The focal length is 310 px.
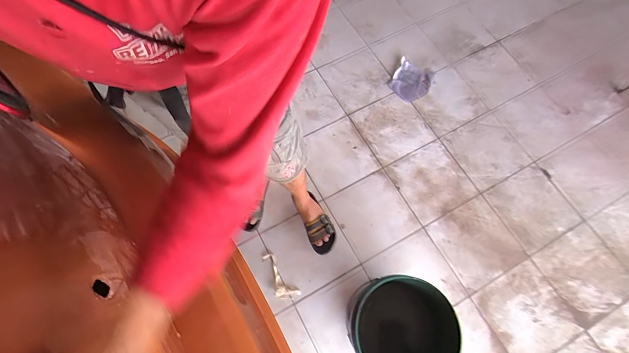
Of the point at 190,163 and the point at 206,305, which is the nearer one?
the point at 190,163

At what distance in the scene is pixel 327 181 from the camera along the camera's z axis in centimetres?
134.0

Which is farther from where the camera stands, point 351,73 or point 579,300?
point 351,73

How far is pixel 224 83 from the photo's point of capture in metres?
0.253

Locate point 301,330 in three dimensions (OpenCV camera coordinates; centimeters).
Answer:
(-4.7, 56.7, 113.5)

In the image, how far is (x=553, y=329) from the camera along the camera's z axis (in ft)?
3.729

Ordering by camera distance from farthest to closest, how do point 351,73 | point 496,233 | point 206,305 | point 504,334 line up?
point 351,73, point 496,233, point 504,334, point 206,305

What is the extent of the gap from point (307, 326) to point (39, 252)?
951 millimetres

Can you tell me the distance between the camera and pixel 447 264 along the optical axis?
1205mm

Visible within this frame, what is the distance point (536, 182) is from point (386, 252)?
0.735 metres

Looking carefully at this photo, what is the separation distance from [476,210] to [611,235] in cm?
56.4

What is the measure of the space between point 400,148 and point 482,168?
0.371 m

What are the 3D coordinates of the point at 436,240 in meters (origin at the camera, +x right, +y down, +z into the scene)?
(0.485, 0.256, 1.234)

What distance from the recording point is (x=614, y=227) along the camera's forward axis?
4.208ft

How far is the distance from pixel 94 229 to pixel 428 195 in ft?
3.883

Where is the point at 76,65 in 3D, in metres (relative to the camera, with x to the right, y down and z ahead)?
(-0.280, -0.130, 0.365)

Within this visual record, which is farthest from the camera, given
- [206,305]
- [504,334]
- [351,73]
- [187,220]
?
[351,73]

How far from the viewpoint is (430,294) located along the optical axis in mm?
934

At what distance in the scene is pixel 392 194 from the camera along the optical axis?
4.276ft

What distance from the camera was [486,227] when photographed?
1257 mm

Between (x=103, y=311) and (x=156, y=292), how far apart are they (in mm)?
137

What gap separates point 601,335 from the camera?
1.140 meters

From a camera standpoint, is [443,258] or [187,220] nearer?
[187,220]
